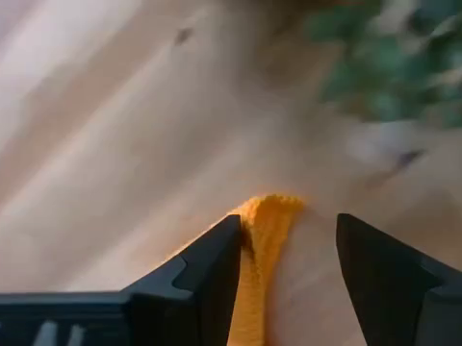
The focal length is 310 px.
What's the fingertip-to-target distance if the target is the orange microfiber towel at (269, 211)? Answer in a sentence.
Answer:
The straight-line distance between the gripper tips and the orange microfiber towel at (269, 211) is 10 mm.
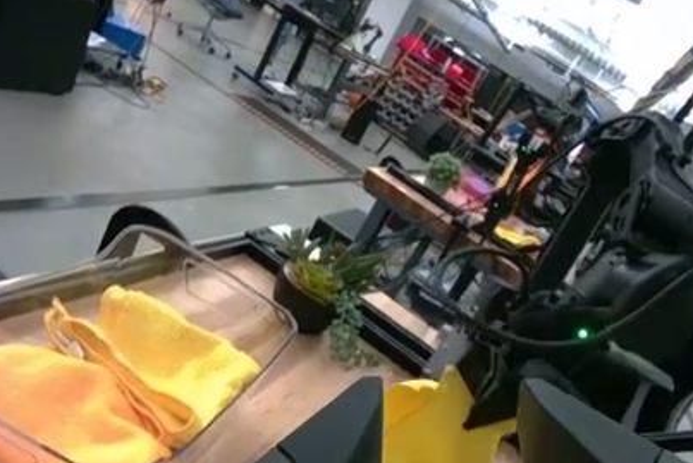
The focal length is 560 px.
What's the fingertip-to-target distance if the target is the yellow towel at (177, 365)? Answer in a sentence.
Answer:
The straight-line distance between the gripper tips and the yellow towel at (177, 365) is 402 mm.
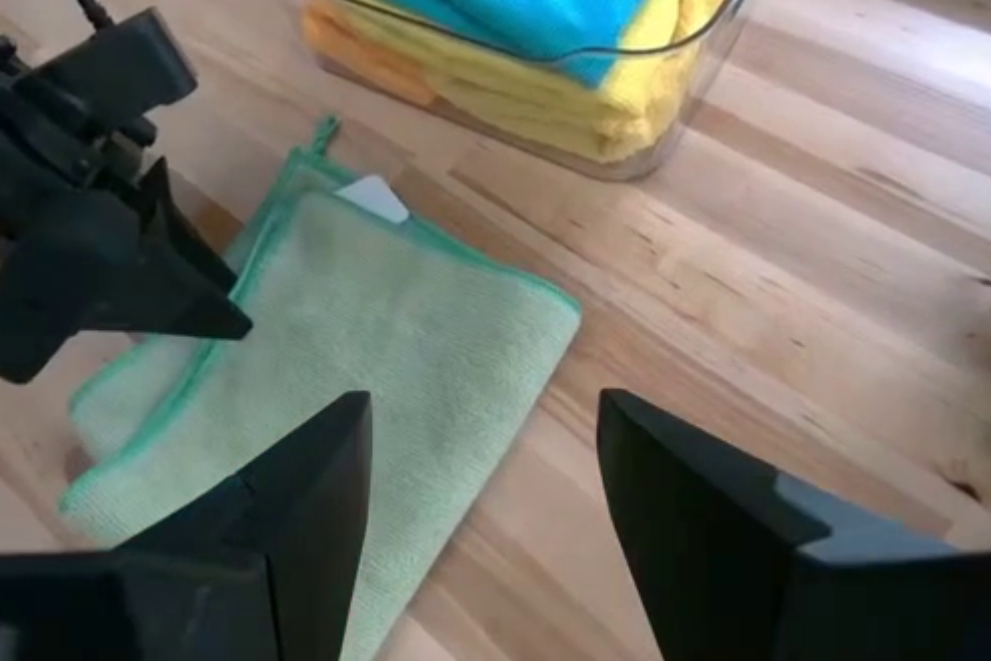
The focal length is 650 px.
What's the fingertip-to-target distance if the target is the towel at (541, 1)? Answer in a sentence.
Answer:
The straight-line distance between the gripper tips and the towel at (541, 1) is 200 mm.
